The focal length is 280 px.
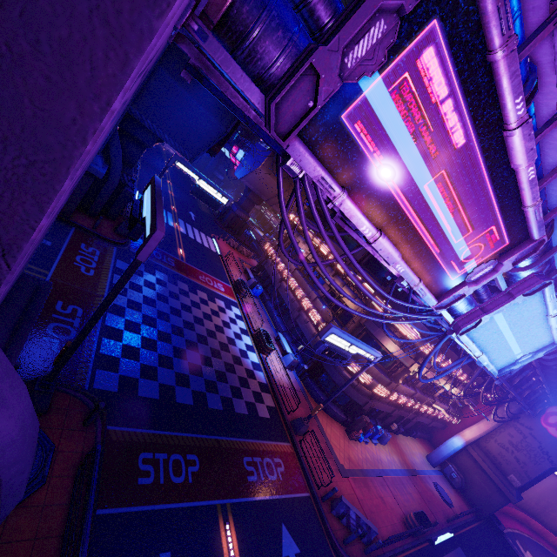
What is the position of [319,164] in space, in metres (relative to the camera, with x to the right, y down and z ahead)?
(0.63, -1.76, 4.27)

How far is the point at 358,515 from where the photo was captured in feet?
46.6

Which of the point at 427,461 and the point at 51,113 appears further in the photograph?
the point at 427,461

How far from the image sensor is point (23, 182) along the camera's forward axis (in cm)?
223

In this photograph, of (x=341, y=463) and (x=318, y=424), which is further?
(x=318, y=424)

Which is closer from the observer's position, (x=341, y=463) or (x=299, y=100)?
(x=299, y=100)

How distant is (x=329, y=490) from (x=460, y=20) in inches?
757

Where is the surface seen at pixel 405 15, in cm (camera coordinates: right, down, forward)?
(153, -318, 337)

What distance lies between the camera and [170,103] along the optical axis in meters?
17.2

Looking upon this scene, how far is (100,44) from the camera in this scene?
196 centimetres

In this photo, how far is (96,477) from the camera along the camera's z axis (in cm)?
754

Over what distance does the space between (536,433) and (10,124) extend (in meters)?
41.4

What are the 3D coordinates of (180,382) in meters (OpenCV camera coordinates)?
(-4.98, 5.29, 14.17)

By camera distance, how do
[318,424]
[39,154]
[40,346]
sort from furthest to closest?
[318,424], [40,346], [39,154]

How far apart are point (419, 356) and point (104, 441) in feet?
66.3

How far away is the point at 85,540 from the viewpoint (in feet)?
21.2

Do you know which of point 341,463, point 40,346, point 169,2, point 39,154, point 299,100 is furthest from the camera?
point 341,463

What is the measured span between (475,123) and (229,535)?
1407cm

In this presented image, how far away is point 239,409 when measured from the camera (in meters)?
15.7

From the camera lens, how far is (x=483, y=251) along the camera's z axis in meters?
6.88

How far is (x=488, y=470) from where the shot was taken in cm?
2848

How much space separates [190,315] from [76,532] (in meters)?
12.7

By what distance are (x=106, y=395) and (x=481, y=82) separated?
14.1 m
